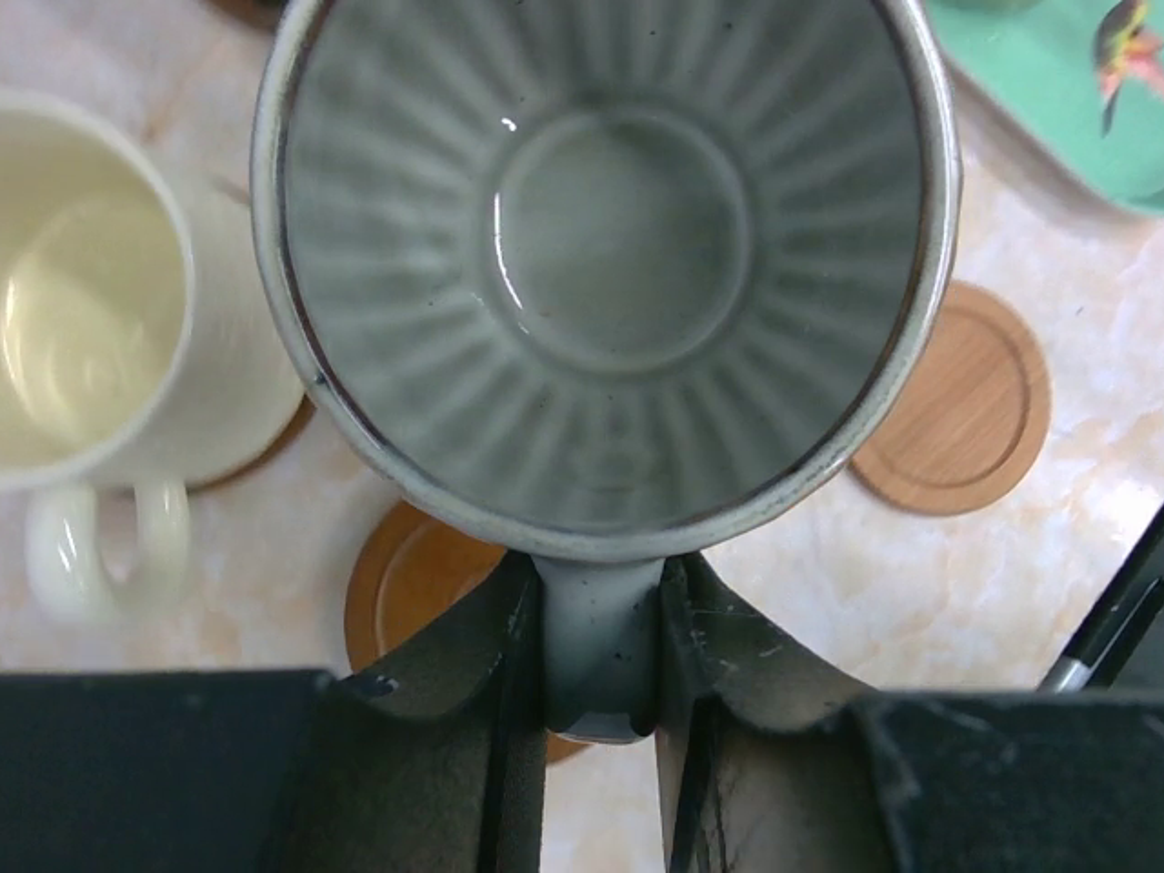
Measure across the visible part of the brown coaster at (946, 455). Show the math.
True span ≈ 8.6 cm
Opposite edges: (913, 512), (1021, 322)
Span in pixels = sqrt((1021 - 913)^2 + (512 - 322)^2) = 219 px
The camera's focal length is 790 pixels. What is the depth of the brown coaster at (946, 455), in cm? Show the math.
Distance = focal length * true span / span in pixels = 790 * 8.6 / 219 = 31.0 cm
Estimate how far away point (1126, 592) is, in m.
0.316
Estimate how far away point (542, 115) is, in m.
0.129
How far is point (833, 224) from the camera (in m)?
0.119
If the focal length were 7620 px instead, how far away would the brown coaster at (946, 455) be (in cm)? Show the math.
Distance = focal length * true span / span in pixels = 7620 * 8.6 / 219 = 299.2 cm
